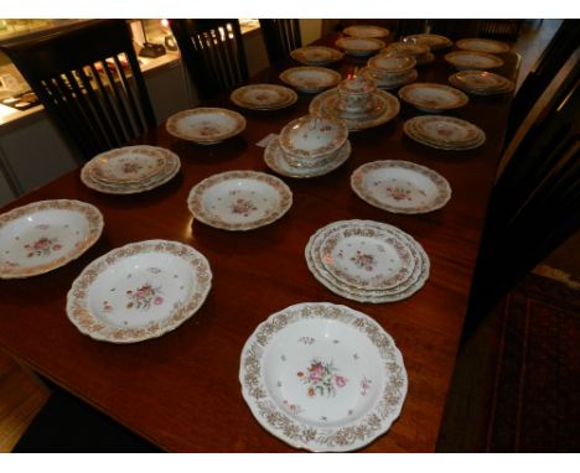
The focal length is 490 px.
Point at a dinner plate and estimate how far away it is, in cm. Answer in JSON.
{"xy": [322, 377], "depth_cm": 77.2}
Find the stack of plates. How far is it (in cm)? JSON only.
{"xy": [367, 260], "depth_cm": 94.8}
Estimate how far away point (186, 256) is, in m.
0.897
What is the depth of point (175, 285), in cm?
87.8
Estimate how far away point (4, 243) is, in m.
0.942
